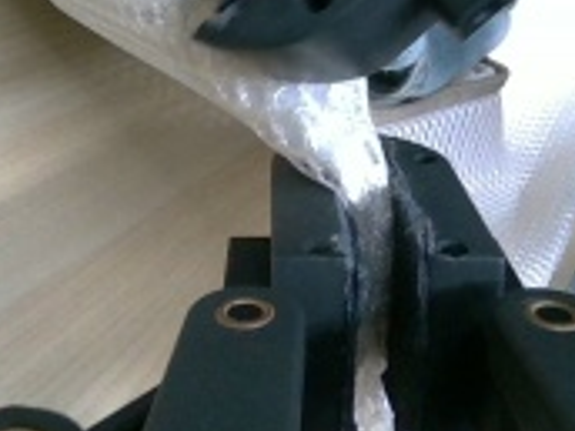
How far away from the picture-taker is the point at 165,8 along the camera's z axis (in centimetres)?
10.7

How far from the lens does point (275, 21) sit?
67 millimetres

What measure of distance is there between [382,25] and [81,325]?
0.100m

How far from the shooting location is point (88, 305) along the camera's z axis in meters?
0.149

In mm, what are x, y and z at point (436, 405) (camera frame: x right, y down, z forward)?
(14, 18, 69)

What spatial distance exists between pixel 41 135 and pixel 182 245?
1.55 inches

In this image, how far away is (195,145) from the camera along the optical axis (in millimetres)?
180

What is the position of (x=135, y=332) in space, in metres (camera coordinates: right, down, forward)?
(-0.031, 0.024, 0.153)

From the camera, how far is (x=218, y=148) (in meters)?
0.184

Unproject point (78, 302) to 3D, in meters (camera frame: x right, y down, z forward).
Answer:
(-0.042, 0.017, 0.147)

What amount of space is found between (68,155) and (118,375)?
0.157 ft

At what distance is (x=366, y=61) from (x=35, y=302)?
9.4 cm

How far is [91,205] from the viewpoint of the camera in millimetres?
156

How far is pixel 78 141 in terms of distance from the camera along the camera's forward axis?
6.27 inches

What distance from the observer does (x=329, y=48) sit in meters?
0.069

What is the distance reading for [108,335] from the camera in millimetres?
149

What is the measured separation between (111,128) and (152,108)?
0.043 feet
